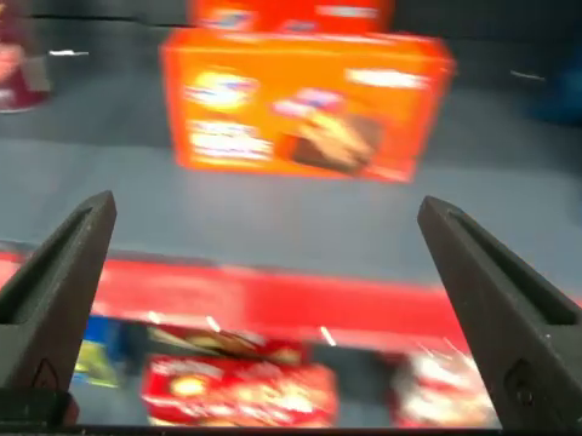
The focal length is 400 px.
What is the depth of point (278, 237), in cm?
28.0
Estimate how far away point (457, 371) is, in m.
0.504
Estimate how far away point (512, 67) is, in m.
0.442
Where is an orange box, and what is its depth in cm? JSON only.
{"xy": [301, 104], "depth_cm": 29.1}
